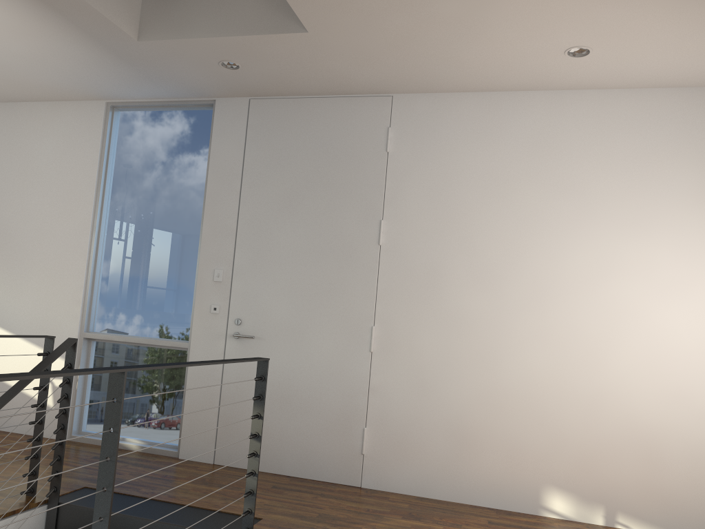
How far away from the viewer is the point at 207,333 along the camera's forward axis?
3.64 meters

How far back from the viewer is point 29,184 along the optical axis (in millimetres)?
4090

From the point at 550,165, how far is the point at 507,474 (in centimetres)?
162

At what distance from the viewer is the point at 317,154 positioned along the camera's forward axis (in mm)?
3559

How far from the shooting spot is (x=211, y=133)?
378 centimetres

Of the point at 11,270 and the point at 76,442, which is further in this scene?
the point at 11,270

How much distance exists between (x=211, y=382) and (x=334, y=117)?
172 centimetres

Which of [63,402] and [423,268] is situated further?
[423,268]

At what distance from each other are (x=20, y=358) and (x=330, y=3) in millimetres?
3017

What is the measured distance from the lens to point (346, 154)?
351 cm

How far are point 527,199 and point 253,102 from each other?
1.72m

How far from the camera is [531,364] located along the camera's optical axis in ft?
10.3

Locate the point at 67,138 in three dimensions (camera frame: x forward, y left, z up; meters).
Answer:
(4.04, 1.89, 0.94)

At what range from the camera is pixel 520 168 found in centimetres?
325

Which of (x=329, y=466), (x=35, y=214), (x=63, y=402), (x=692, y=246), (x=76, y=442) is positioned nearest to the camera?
(x=63, y=402)

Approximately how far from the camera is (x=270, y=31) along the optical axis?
288 centimetres

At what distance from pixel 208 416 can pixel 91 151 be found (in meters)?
1.89

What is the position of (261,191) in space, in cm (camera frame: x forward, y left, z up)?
(363, 54, 53)

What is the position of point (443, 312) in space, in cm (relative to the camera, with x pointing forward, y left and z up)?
(328, -49, -17)

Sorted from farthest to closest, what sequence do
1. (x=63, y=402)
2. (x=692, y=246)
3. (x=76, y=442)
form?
(x=76, y=442), (x=692, y=246), (x=63, y=402)

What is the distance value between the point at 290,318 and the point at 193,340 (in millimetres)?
634

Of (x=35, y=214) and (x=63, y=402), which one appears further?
(x=35, y=214)

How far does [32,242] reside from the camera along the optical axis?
13.3ft
